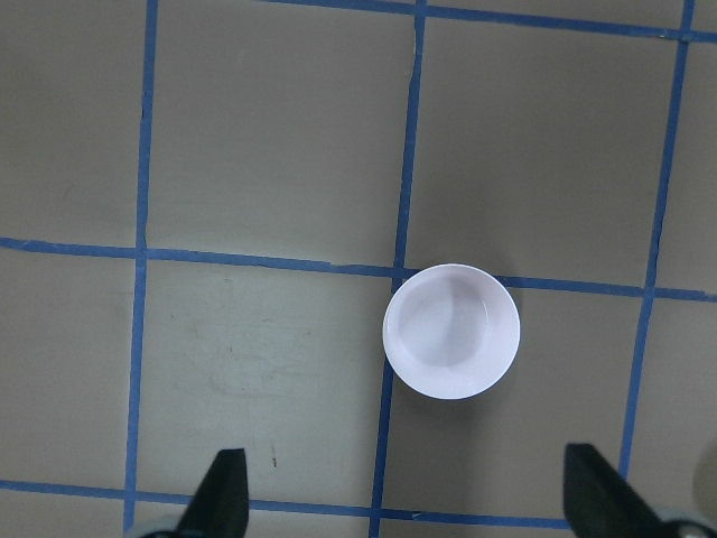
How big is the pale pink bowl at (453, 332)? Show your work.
True span ≈ 12.1 cm
Edge pixels: (382, 331), (520, 331)
Apparent span = 520 - 382 = 138 px
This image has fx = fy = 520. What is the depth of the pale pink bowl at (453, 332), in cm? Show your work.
Distance = focal length · true span / apparent span = 520 · 12.1 / 138 = 45.6 cm
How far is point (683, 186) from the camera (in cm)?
49.0
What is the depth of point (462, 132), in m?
0.48
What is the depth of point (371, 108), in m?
0.48
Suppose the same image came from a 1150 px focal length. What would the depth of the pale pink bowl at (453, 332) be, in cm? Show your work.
Distance = focal length · true span / apparent span = 1150 · 12.1 / 138 = 100.8 cm
